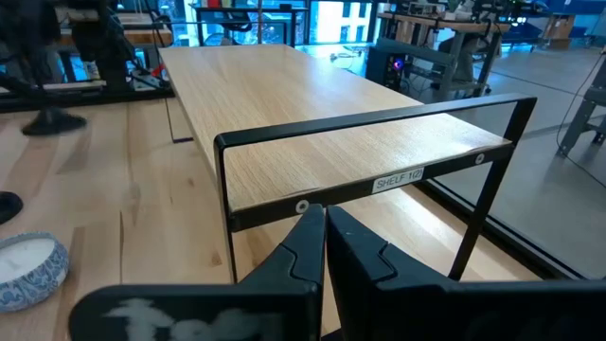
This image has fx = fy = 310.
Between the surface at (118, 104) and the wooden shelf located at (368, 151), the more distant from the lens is the surface at (118, 104).
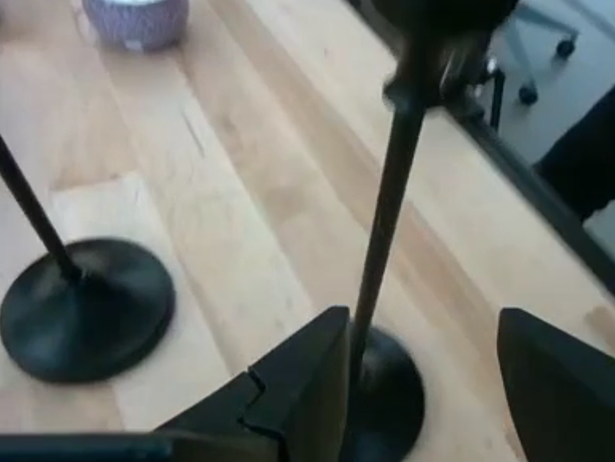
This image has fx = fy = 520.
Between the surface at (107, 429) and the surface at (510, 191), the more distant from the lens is the surface at (510, 191).
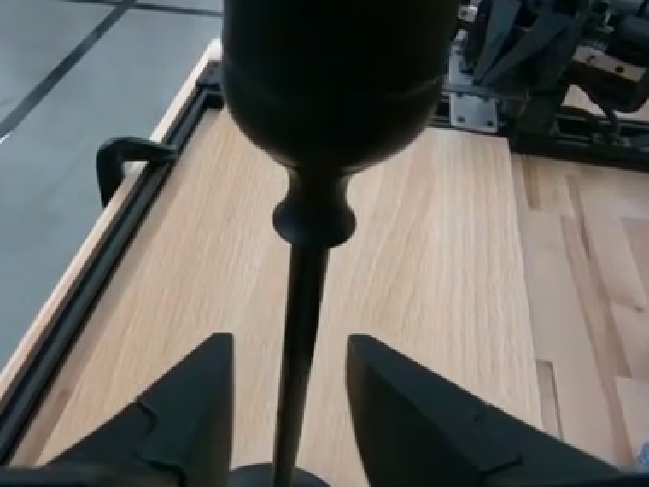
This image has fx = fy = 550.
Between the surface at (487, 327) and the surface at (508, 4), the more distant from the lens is the surface at (508, 4).
